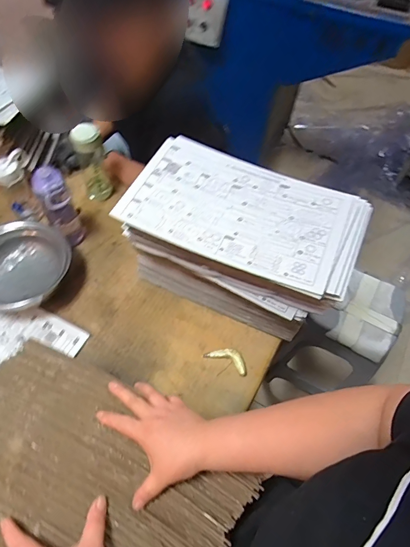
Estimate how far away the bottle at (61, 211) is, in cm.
85.9
